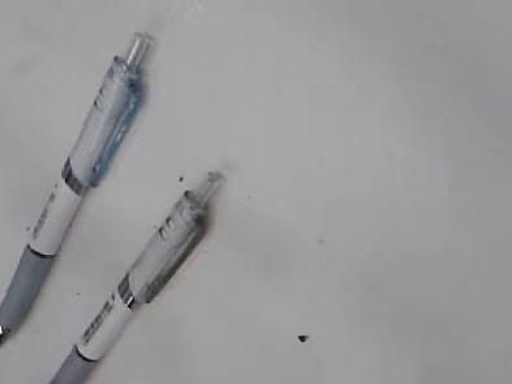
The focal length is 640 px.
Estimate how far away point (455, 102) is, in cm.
21.0
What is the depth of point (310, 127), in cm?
22.7
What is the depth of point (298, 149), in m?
0.230
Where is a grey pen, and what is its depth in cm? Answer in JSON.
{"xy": [119, 97], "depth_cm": 24.3}
